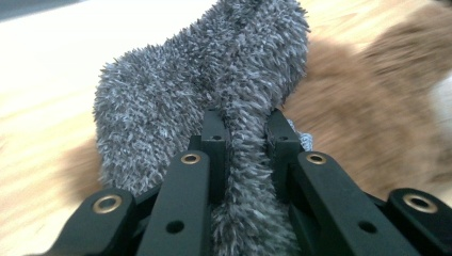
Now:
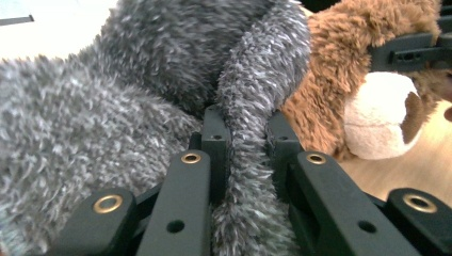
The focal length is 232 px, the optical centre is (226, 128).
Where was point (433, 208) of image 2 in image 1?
on the gripper
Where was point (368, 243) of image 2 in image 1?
on the gripper
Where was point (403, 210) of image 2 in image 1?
on the gripper
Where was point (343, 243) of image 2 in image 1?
on the gripper
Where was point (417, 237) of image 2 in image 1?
on the gripper
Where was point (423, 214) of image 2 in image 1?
on the gripper
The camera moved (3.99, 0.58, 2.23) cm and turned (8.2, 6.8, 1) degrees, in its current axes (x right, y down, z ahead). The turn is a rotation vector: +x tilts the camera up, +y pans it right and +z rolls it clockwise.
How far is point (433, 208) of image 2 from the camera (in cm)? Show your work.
Match in image 1: it moves with the camera, so can't triangulate
Estimated depth ≈ 5.7 cm
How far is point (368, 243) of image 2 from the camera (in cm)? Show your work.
Match in image 1: it moves with the camera, so can't triangulate
Estimated depth ≈ 4.6 cm
